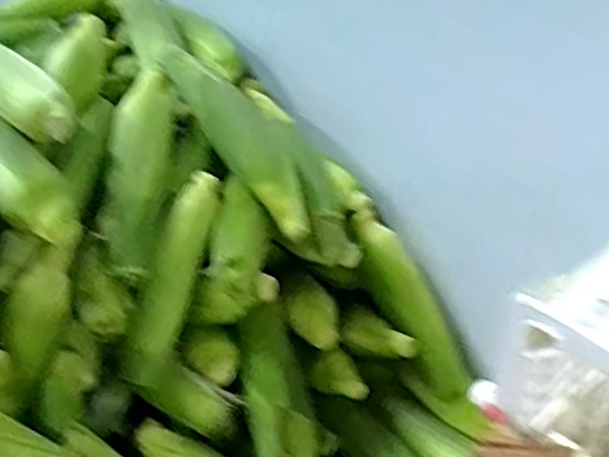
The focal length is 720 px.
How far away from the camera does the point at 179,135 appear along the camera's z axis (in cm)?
73.8

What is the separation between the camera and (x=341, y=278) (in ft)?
2.754

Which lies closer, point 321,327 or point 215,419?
point 215,419

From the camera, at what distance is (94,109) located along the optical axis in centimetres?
72.1

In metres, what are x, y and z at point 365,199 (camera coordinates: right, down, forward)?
(0.067, -0.032, 0.790)

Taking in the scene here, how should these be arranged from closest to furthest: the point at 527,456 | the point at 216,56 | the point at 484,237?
the point at 527,456
the point at 216,56
the point at 484,237

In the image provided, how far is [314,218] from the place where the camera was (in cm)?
70.2

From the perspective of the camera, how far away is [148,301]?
66.1cm

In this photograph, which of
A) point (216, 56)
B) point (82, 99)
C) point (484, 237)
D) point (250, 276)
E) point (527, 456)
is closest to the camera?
point (527, 456)

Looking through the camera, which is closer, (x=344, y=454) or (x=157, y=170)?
(x=157, y=170)

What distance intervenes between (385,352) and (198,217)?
0.242 metres

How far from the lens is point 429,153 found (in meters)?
2.327

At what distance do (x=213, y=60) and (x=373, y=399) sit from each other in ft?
1.391

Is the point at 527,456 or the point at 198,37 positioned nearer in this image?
the point at 527,456

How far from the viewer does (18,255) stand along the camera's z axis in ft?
2.137

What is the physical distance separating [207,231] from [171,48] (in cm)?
23.8

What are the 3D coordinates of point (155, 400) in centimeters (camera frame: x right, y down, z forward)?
(-13.5, 15.6, 65.2)

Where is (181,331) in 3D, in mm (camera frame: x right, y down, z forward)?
(-120, 101, 702)

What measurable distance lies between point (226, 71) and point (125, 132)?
173 millimetres

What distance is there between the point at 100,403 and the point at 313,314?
23.5 cm

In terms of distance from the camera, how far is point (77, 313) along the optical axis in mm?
641

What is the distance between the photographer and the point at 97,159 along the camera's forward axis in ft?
2.252

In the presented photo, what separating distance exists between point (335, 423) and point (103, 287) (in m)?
0.302
